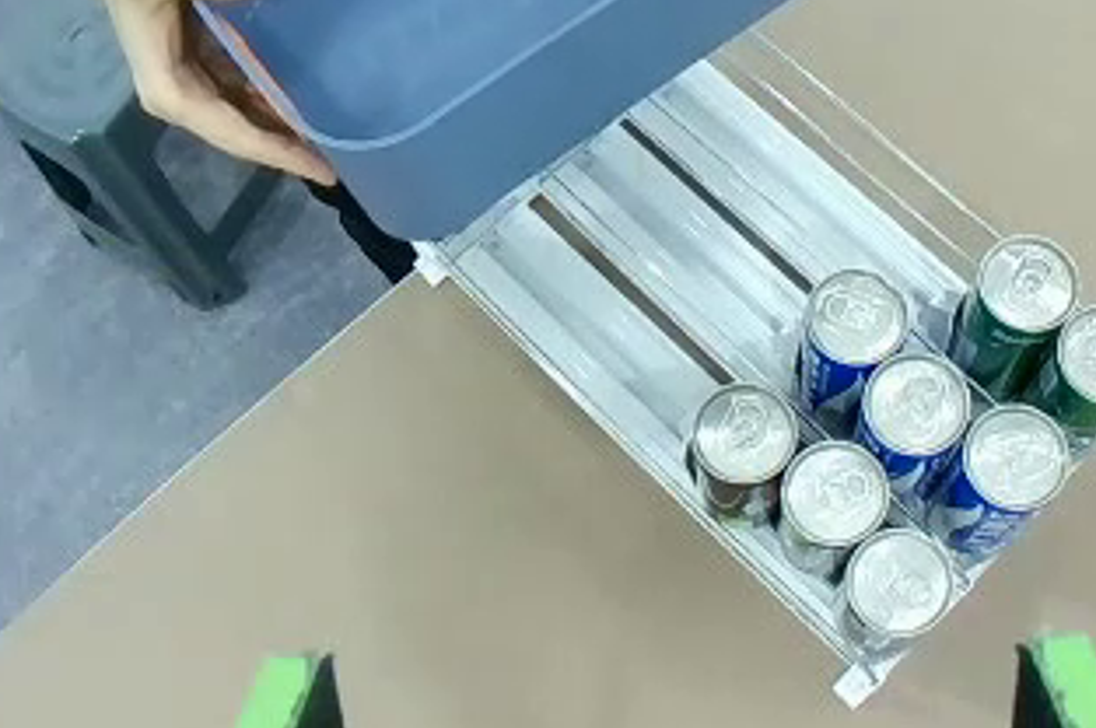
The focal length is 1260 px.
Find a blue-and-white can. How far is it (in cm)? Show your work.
Location: (1013, 467)
Edges: (964, 447), (1031, 514)
Apparent span = √((1031 − 964)² + (514 − 447)²) = 95 px
True span ≈ 4.6 cm
Depth = focal length × true span ÷ apparent span = 1260 × 4.6 ÷ 95 = 61.0 cm
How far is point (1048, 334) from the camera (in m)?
0.610
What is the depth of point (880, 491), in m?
0.595
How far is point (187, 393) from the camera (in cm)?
171.0
